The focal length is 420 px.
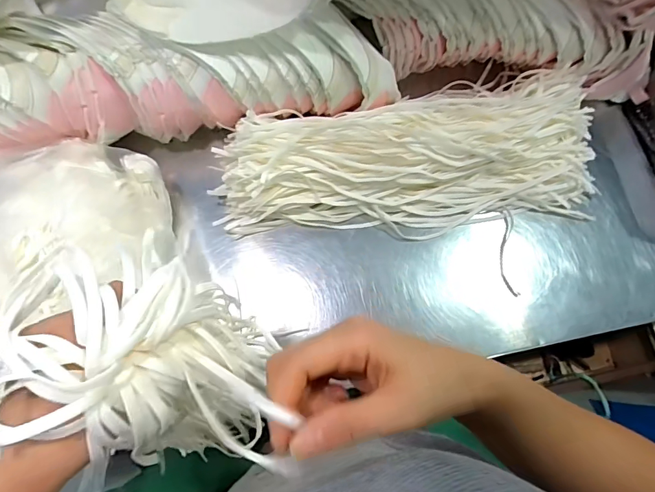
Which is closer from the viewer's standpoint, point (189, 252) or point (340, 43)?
point (340, 43)

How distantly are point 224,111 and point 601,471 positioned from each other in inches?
19.70

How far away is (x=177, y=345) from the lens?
0.236 meters

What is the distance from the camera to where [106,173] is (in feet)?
1.553

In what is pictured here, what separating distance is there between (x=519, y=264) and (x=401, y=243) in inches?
6.02

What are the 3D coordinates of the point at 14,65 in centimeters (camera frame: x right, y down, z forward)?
(-33.8, -19.5, 45.0)

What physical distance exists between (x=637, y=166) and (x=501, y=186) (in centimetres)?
22.9

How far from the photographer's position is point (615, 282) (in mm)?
538

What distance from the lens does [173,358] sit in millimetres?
232

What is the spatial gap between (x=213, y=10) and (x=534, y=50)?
40.5 cm

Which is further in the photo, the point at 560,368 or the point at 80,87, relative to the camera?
the point at 560,368

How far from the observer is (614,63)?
1.824 ft

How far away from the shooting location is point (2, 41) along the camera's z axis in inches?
17.72

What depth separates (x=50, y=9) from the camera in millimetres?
630

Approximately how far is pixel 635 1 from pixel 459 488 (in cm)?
54.8

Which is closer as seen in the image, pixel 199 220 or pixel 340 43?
pixel 340 43

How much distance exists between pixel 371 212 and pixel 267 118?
177 millimetres

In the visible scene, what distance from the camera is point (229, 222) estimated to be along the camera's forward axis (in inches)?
21.80

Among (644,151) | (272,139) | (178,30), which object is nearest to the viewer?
(178,30)

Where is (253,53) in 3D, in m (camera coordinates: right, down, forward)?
(-0.085, -0.220, 0.476)

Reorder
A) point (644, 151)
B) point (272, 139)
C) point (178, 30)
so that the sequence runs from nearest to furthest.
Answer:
point (178, 30)
point (272, 139)
point (644, 151)

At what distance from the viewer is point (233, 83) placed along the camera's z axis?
480 mm

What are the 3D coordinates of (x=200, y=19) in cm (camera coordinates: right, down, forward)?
(-13.8, -24.5, 45.0)
